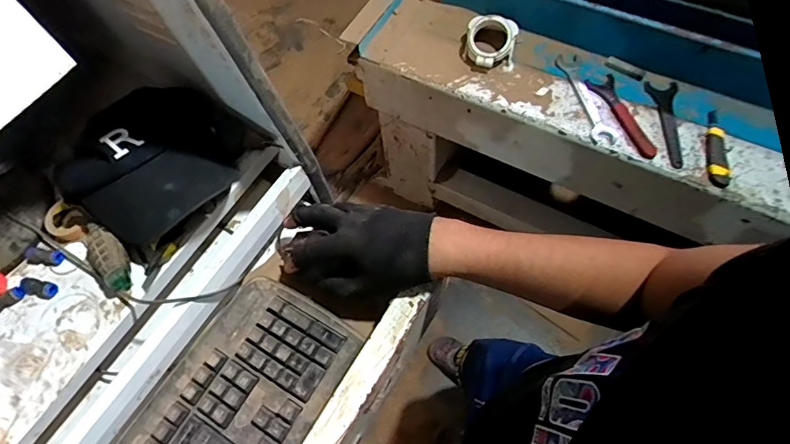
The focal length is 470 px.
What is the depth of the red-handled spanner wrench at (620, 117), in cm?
107.4
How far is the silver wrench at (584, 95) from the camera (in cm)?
110.7
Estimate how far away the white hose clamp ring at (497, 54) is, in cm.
114.9
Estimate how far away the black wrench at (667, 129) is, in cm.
105.0
